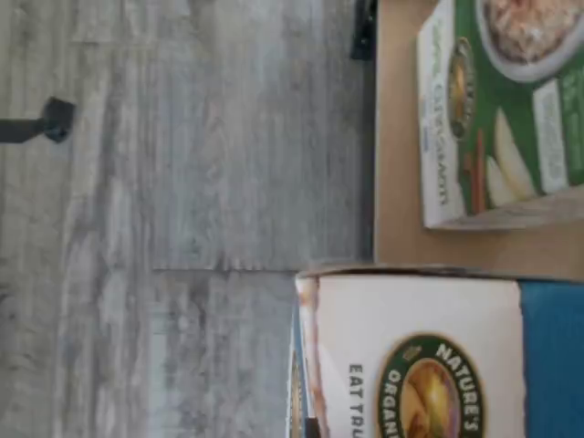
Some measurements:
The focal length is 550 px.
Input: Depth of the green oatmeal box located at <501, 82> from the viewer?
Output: Around 227 mm.
